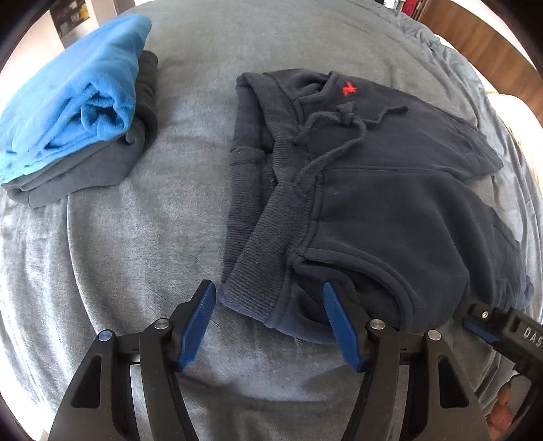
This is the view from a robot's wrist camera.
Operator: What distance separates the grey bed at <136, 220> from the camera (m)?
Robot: ~0.135 m
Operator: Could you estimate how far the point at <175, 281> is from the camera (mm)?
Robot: ~123 mm
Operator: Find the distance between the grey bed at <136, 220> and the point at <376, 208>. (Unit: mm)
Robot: ~178 mm
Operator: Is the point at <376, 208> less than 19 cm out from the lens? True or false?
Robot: true
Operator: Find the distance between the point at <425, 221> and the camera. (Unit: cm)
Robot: ~12.5 cm
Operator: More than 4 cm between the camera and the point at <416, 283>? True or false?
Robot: true
